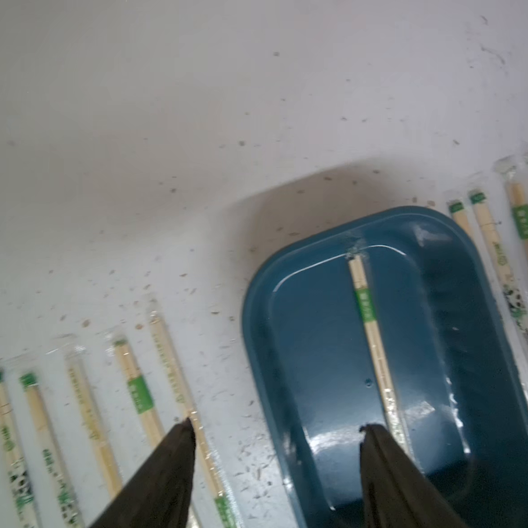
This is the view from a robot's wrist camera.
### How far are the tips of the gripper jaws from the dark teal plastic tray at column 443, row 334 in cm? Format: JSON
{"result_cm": 20.8}

